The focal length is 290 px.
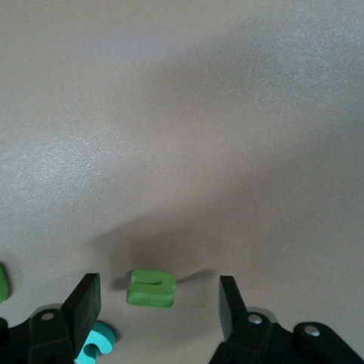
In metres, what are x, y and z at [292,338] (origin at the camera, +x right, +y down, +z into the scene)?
(0.041, 0.058, 0.107)

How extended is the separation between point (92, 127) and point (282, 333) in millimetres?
127

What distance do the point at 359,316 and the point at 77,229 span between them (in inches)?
6.77

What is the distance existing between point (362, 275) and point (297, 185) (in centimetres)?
6.7

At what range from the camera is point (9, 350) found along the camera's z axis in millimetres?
103

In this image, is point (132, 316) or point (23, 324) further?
point (132, 316)

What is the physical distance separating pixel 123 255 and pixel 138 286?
0.83 inches

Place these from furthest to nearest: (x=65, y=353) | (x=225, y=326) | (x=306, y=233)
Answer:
(x=306, y=233)
(x=225, y=326)
(x=65, y=353)

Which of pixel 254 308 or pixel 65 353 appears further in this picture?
pixel 254 308

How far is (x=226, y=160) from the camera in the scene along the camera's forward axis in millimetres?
155

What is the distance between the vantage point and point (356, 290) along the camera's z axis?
6.66 inches

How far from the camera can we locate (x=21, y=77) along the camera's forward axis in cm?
14.7

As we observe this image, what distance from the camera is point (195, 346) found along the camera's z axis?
17.6 centimetres

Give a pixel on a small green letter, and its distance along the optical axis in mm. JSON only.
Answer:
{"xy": [151, 288], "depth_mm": 152}

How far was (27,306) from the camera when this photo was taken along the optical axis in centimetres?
17.1

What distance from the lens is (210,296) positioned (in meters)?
0.170

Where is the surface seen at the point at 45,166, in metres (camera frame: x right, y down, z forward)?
(-0.073, -0.008, 0.155)

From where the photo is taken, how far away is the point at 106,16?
0.466 ft
